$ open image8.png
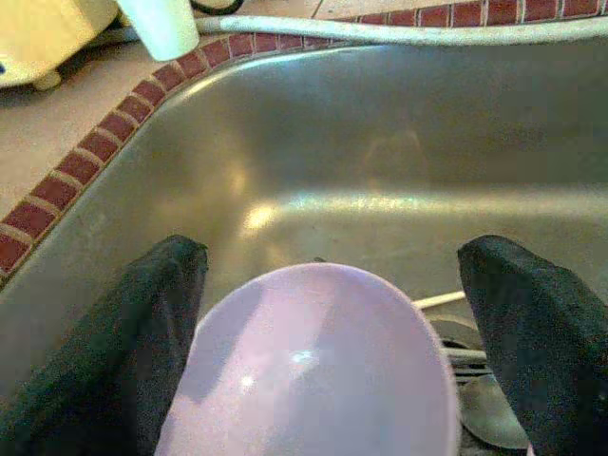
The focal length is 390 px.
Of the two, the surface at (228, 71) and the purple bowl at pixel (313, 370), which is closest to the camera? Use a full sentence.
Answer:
Looking at the surface at (228, 71) and the purple bowl at pixel (313, 370), what sits nearer the lens is the purple bowl at pixel (313, 370).
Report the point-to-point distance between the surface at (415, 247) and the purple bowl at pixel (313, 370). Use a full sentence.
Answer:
distance from the surface at (415, 247) to the purple bowl at pixel (313, 370) is roughly 13.0 centimetres
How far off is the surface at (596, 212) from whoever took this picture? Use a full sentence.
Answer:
The surface at (596, 212) appears at a camera distance of 26.9 centimetres.
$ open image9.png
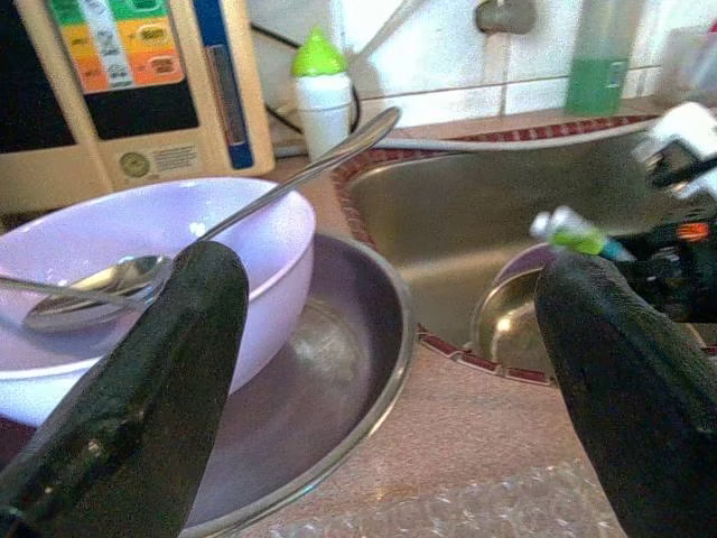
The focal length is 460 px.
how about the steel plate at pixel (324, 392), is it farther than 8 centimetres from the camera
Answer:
yep
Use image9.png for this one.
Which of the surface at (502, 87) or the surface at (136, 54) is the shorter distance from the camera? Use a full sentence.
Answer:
Of the surface at (502, 87) and the surface at (136, 54), the lower depth value goes to the surface at (136, 54).
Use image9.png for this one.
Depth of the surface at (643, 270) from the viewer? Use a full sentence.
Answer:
Along the camera's viewing axis, the surface at (643, 270) is 26.7 centimetres out.
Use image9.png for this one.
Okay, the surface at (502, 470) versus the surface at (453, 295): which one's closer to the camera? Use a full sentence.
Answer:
Of the surface at (453, 295) and the surface at (502, 470), the one nearer the lens is the surface at (502, 470).
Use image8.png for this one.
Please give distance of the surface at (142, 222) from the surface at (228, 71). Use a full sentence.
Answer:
Between the surface at (142, 222) and the surface at (228, 71), the distance is 11.7 centimetres.
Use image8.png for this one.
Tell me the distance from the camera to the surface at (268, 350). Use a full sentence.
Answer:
The distance between the camera and the surface at (268, 350) comes out to 21.9 centimetres.
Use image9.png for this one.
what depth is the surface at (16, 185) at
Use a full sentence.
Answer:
The range from the camera to the surface at (16, 185) is 32.2 centimetres.
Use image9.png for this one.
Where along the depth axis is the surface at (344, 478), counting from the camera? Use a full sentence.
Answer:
From where the picture was taken, the surface at (344, 478) is about 16.3 centimetres away.
